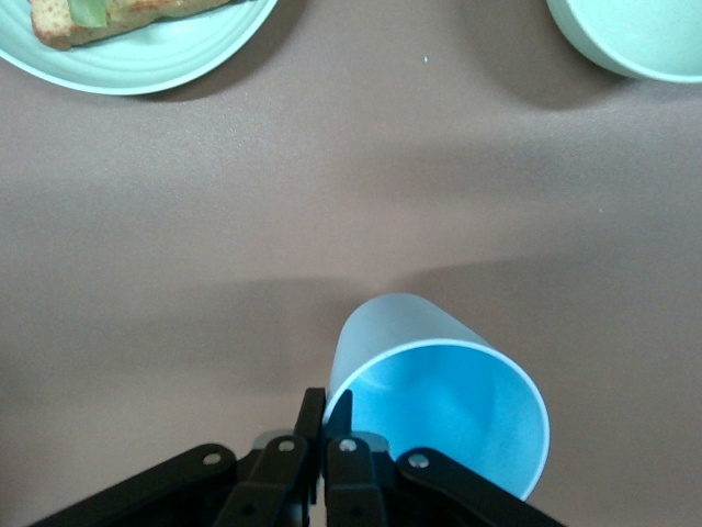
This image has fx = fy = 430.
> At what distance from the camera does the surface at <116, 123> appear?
9.5 inches.
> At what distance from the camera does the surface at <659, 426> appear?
11.4 inches.
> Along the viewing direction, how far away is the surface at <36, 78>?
9.3 inches.
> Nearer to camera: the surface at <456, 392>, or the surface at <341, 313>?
The surface at <456, 392>.
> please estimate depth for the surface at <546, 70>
9.1 inches.
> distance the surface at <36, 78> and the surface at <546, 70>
11.1 inches.
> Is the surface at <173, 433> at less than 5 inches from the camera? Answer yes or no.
No.
